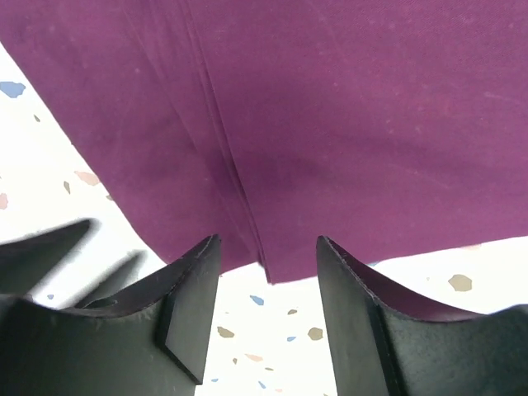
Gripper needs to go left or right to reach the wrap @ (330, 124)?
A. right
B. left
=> A
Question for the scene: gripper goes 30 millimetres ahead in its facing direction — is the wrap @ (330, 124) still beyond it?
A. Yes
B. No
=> A
